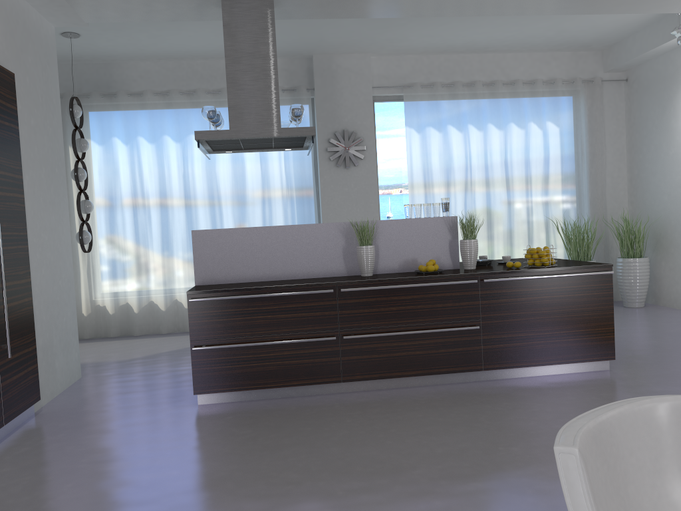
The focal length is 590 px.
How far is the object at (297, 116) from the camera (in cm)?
505.3
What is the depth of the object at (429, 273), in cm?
474.5
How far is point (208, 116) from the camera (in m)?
4.87
